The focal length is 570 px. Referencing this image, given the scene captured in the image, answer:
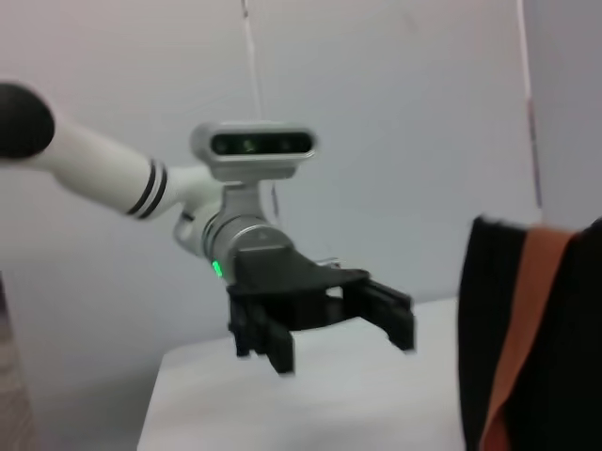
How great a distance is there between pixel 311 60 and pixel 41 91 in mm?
367

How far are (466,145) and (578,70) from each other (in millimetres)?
173

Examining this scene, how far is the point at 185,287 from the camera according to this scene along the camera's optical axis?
2.698 ft

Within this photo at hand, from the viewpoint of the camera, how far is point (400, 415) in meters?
0.524

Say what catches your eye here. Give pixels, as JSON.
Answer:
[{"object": "bag", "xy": [565, 377]}]

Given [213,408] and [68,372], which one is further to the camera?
[68,372]

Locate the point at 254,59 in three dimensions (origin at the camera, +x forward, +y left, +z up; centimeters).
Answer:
(79.8, 7.4, 23.4)

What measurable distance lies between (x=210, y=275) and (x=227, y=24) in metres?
0.352

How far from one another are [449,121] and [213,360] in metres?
0.476

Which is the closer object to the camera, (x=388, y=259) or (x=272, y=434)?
(x=272, y=434)

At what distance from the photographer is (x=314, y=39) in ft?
2.641

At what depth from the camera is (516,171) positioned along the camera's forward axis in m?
0.864

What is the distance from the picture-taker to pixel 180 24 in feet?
2.562

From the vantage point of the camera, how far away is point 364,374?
627mm

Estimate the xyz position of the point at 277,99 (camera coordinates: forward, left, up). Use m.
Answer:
(0.808, 0.042, 0.181)

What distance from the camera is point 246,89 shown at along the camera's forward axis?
80.1cm

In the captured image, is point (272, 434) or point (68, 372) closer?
point (272, 434)

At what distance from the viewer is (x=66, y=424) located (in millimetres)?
825
